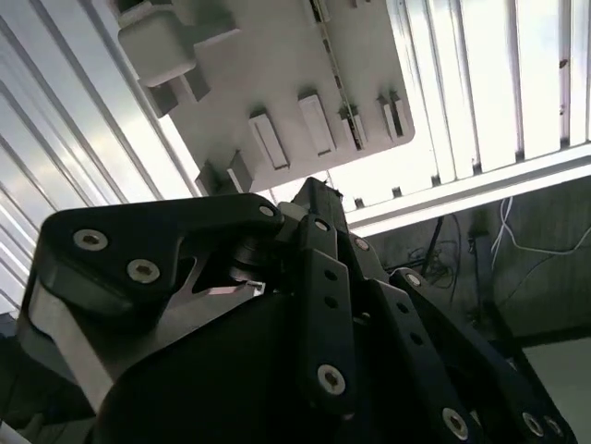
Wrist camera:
What's the camera's distance to pixel <195, 158>, in m?
0.361 metres
I need to know which of pixel <368, 153> and pixel <284, 206> is farther from the camera.
pixel <368, 153>
Which sits in front relative to the camera, pixel <299, 193> or pixel <284, 110>?
pixel <299, 193>
Distance from camera to pixel <280, 23>: does it exceed 0.58 metres? Reply YES or NO.
NO
Please verify whether the lens is less than 0.81 metres from pixel <42, 177>. Reply YES or NO.
YES
In three-dimensional space, how far apart are pixel <280, 23> and pixel <368, 153>, in m?
0.137 metres
Work out how far pixel <284, 110> is from pixel <42, 177>. Give it in m.
0.271 metres
